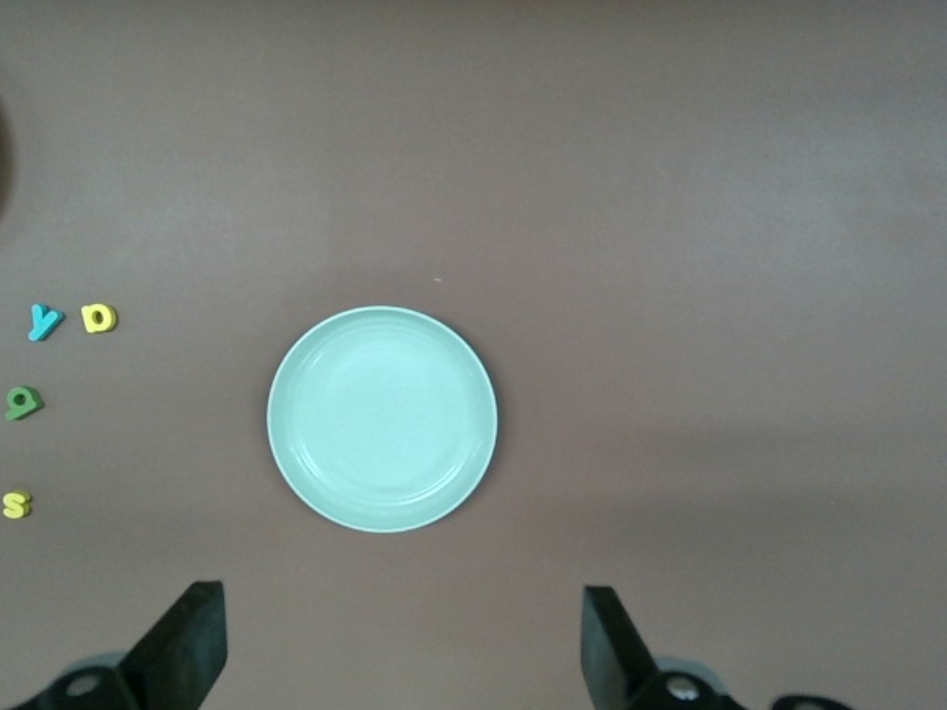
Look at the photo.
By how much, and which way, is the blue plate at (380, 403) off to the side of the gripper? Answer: 1.8 in to the left
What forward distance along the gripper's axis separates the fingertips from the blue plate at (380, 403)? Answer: 14.9 in
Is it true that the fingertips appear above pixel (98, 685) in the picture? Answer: yes
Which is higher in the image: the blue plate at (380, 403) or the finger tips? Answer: the blue plate at (380, 403)
